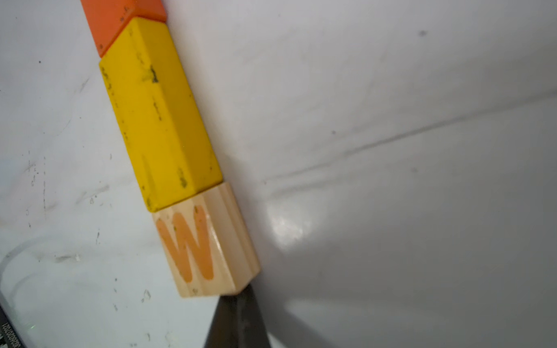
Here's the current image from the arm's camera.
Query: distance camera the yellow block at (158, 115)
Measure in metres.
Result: Depth: 0.08 m.
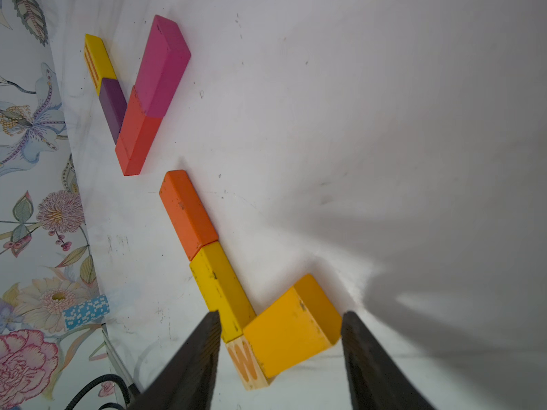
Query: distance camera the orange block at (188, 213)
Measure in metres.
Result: Depth: 0.16 m.
